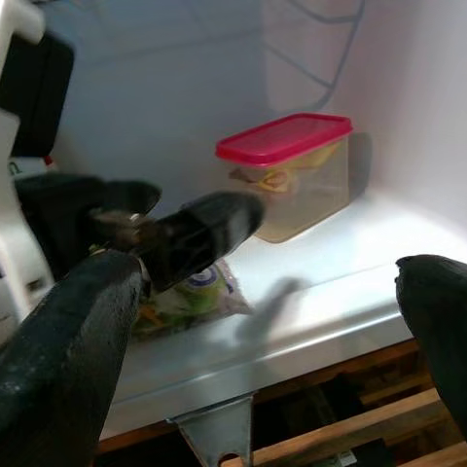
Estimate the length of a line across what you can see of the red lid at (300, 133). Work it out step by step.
Actual size ~ 10.1 cm
Endpoints: (225, 159), (347, 118)
Size in the image = sqrt((347 - 225)**2 + (159 - 118)**2) = 129 px
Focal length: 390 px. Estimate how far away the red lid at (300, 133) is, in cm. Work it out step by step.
Depth = focal length * actual size / size in the image = 390 * 10.1 / 129 = 30.5 cm
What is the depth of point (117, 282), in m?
0.079
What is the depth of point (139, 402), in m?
0.203
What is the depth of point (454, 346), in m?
0.077
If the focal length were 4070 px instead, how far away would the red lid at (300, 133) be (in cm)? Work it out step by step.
Depth = focal length * actual size / size in the image = 4070 * 10.1 / 129 = 318.7 cm
